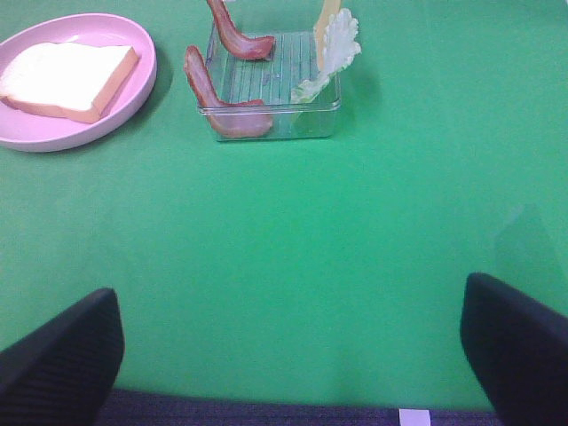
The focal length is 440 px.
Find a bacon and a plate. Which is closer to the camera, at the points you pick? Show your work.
Bacon: at (245, 48), depth ≈ 50.9 cm
Plate: at (24, 132), depth ≈ 46.2 cm
Depths: 46.2 < 50.9
Closer: plate
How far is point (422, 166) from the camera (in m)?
0.41
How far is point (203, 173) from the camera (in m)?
0.42
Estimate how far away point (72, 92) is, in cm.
46.1
